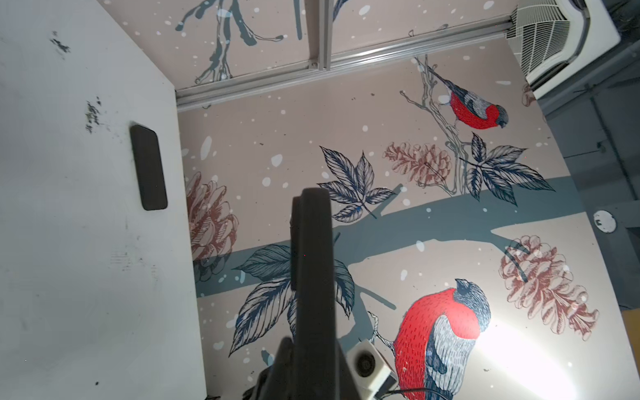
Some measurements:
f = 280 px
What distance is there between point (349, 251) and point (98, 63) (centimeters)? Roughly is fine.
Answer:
60 cm.
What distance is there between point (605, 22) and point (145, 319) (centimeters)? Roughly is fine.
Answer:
247 cm.
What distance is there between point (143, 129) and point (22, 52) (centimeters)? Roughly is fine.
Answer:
21 cm.
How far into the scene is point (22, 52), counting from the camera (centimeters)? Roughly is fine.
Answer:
30 cm.
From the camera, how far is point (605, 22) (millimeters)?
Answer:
1598 mm.
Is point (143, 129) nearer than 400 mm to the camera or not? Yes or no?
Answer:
No.
